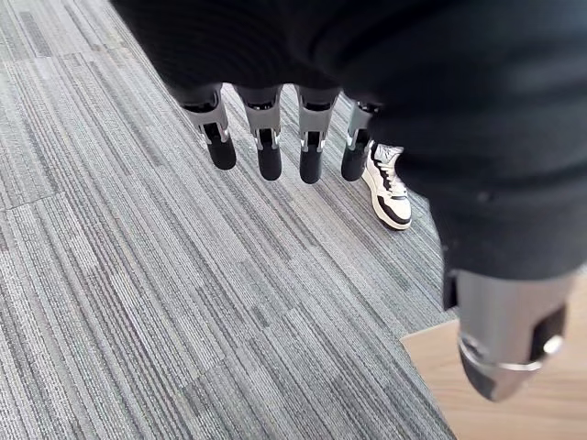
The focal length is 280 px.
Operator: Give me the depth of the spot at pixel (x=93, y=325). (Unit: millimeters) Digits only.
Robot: 479
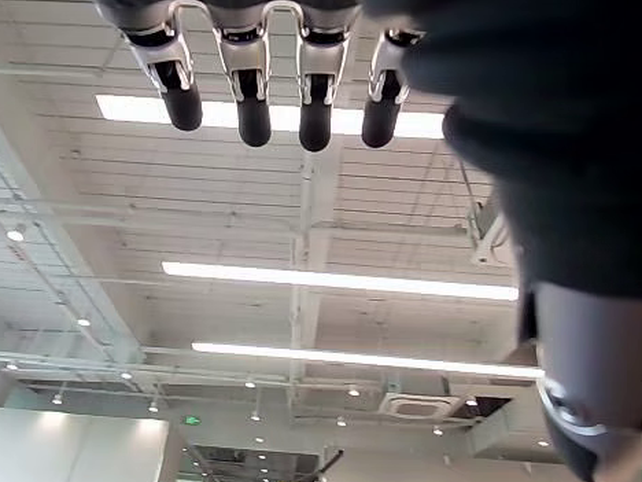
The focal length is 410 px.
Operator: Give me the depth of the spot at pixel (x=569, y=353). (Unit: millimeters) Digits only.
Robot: 65
